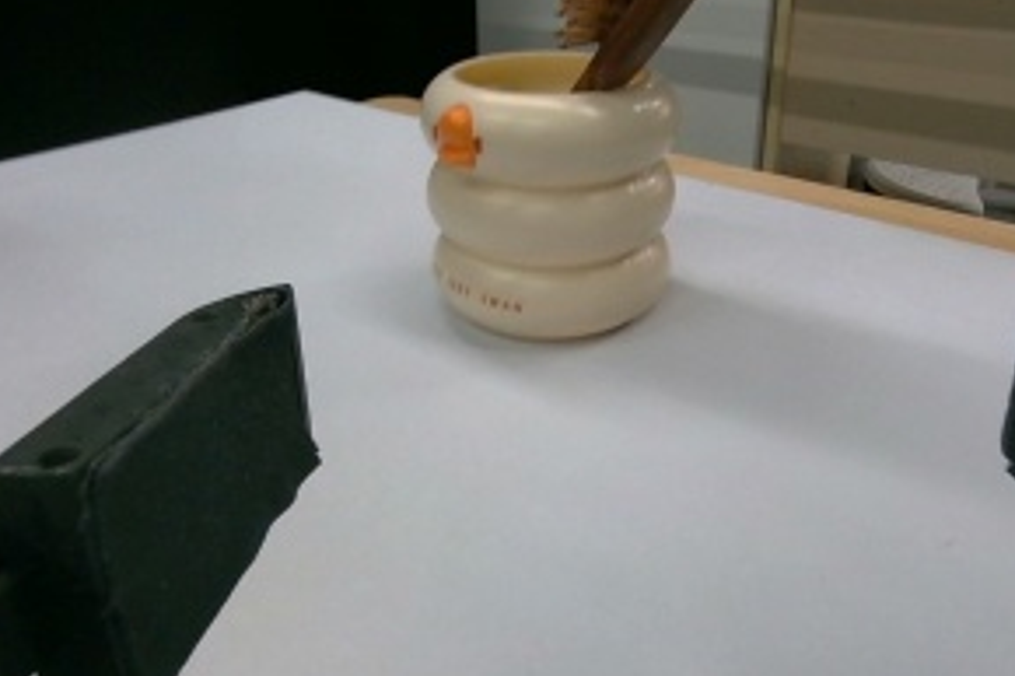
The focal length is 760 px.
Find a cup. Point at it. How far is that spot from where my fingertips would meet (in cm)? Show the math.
Where the fingertips would meet: pixel (649, 309), depth ≈ 11.2 cm
Cup: pixel (551, 180), depth ≈ 27.3 cm
Forward = object depth − fingertip depth = 27.3 − 11.2 = 16.1 cm
Right of the fingertips ≈ -2.3 cm
Down from the fingertips ≈ -3.7 cm
Total distance = √(forward² + right² + down²) = √(16.1² + (-2.3)² + (-3.7)²) = 16.7 cm
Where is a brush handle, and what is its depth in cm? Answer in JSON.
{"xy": [614, 57], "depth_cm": 26.6}
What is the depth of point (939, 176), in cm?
194.1
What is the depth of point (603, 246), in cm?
29.1
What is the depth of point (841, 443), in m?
0.251
